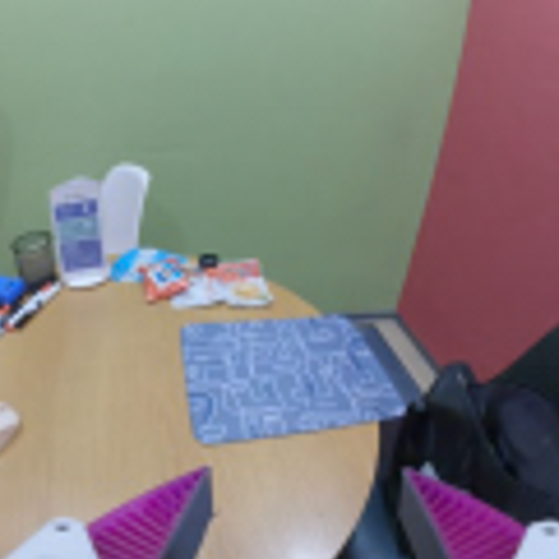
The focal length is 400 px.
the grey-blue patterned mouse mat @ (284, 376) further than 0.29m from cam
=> yes
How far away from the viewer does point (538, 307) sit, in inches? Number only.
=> 46.6
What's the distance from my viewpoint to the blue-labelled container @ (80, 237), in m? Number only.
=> 0.701
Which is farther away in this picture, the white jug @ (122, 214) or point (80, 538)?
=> white jug @ (122, 214)
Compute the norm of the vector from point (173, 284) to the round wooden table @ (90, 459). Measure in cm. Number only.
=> 38.1
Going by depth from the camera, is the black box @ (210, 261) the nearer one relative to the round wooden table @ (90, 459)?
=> no
